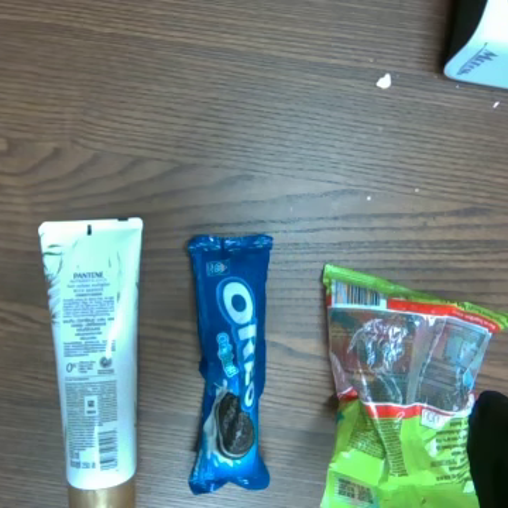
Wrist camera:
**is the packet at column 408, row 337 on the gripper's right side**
Yes.

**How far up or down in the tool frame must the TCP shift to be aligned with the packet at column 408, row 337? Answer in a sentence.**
For the arm to point straight at the packet at column 408, row 337, its up/down shift in the end effector's frame is 13.1 cm down.

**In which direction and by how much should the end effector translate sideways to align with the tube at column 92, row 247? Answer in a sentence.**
Relative to the jaws, the side-to-side position of the tube at column 92, row 247 is 9.5 cm left.

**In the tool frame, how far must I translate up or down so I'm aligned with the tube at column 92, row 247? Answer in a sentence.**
In the end effector's frame, the vertical correction needed to align with the tube at column 92, row 247 is 7.1 cm down.

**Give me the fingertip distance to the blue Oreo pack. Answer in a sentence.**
The blue Oreo pack is located 23.6 cm from the end effector's fingertips.

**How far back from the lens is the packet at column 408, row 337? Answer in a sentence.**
The distance from the camera to the packet at column 408, row 337 comes out to 33.9 cm.

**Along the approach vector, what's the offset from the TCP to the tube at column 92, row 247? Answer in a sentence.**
Depth-wise, along the approach, the tube at column 92, row 247 lies in front of the fingers by 23.6 cm.

